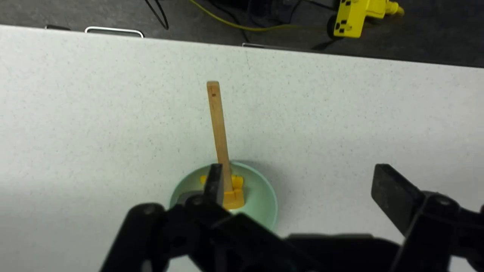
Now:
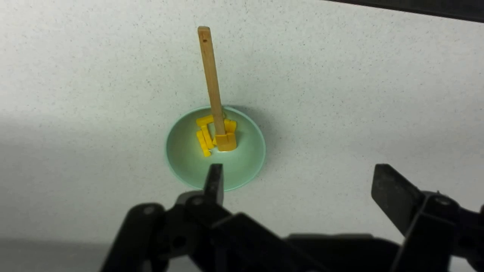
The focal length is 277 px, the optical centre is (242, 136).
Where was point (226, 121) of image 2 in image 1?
[233, 177]
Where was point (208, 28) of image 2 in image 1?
[217, 82]
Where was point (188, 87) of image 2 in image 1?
[192, 144]
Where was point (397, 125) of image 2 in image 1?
[411, 172]
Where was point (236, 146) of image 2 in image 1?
[244, 203]
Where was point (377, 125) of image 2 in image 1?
hidden
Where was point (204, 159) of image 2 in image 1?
hidden
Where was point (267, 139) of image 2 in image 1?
[276, 195]
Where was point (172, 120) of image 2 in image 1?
[174, 179]
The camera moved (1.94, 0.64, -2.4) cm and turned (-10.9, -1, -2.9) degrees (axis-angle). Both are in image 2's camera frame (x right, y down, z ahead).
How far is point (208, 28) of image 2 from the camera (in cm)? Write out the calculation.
In image 1: (217, 82)
Lens distortion: small
Without the rotation = (217, 82) rotated by (10.9, 1, 2.9) degrees = (225, 23)
Parallax in x = 225 - 208 = 17 px
Pixels from centre = 225 - 242 = -17 px
Depth = (focal length · move right - pixels from centre · move ahead) / parallax = (277 · 1.94 - (-17) · (-2.4)) / 17 = (537.38 - 40.8) / 17 = 496.58 / 17 = 29.2 cm
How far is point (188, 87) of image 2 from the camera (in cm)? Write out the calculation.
In image 1: (192, 144)
Lens distortion: small
Without the rotation = (192, 144) rotated by (10.9, 1, 2.9) degrees = (197, 89)
Parallax in x = 197 - 188 = 9 px, too small to triangulate
Depth ≈ 49.1 cm
